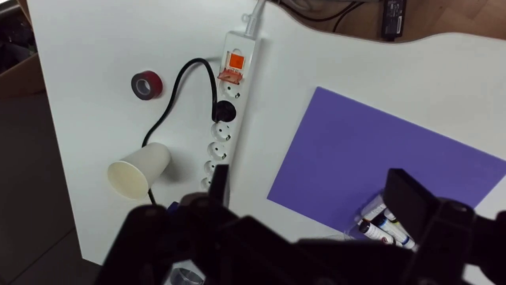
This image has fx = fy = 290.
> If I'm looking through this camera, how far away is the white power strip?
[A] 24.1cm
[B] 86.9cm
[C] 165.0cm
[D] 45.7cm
[D] 45.7cm
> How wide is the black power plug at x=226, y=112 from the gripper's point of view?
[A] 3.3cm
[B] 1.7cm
[A] 3.3cm
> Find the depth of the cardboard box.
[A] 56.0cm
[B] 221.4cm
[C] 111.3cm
[C] 111.3cm
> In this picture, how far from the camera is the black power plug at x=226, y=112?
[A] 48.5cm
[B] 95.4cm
[A] 48.5cm
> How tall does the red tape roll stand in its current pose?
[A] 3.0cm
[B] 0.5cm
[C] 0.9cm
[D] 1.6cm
[A] 3.0cm
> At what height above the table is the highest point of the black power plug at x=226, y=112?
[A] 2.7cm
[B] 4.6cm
[B] 4.6cm
